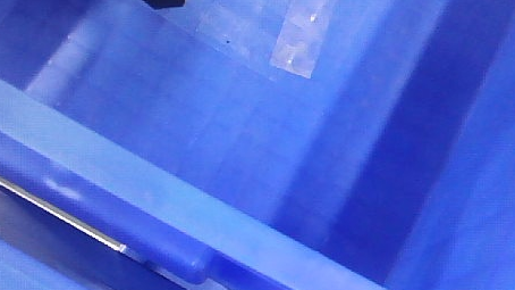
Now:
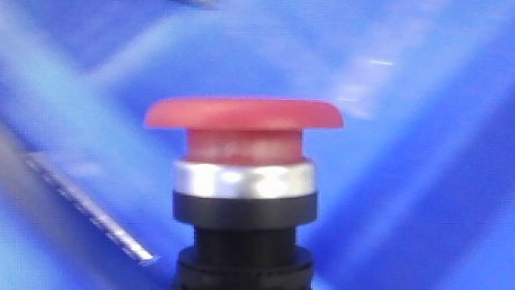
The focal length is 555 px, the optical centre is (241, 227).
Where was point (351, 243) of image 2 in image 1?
[323, 200]
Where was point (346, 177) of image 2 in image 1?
[306, 138]
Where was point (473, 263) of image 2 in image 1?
[439, 196]
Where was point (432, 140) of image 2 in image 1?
[379, 85]
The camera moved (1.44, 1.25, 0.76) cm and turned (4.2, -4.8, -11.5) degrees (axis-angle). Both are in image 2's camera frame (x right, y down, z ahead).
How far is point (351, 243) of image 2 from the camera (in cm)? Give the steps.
Same point in image 1: (323, 200)
Lens distortion: small
With the camera's turn undone = (323, 200) rotated by (-4.2, 4.8, 11.5) degrees = (371, 262)
Parallax in x = 371 - 351 = 20 px
Pixels from centre = 371 - 241 = 130 px
Depth = (focal length * move right - pixels from centre * move ahead) / parallax = (555 * 1.44 - 130 * 0.76) / 20 = (799.2 - 98.8) / 20 = 700.4 / 20 = 35.0 cm
